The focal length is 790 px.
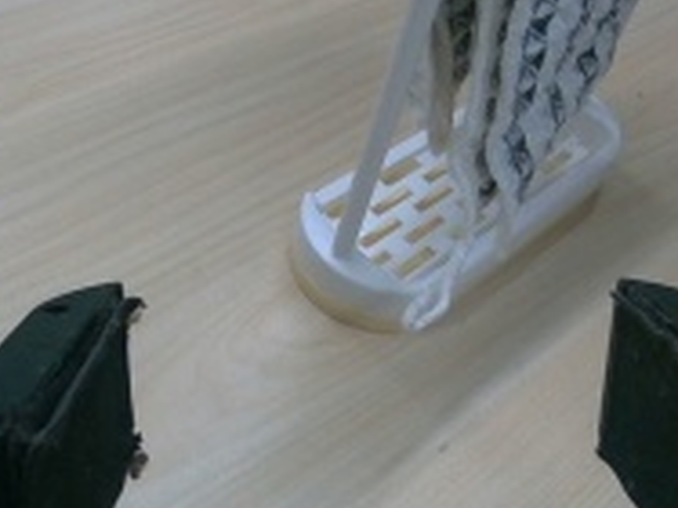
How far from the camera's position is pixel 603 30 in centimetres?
26.4

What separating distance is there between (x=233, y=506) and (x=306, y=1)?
28.1cm

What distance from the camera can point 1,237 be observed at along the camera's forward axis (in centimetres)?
28.6

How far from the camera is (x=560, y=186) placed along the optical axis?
320 mm

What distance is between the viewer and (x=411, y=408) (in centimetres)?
27.0

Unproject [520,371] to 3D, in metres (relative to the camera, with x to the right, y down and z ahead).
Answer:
(0.065, 0.043, 0.288)

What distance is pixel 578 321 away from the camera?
12.12 inches

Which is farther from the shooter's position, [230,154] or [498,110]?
[230,154]

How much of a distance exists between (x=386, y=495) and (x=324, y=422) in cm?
3.1

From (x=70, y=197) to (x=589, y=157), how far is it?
0.700ft

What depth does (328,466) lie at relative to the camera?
0.821 feet

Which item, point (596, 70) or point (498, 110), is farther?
point (596, 70)

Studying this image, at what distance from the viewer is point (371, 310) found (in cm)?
27.9

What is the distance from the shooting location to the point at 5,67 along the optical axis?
13.71 inches

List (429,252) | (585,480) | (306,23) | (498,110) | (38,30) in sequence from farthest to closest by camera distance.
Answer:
(306,23)
(38,30)
(429,252)
(585,480)
(498,110)

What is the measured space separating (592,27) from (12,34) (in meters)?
0.261

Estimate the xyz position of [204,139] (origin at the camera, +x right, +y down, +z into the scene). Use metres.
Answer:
(-0.058, -0.049, 0.339)

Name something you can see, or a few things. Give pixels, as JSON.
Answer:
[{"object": "towel rack", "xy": [458, 230]}]
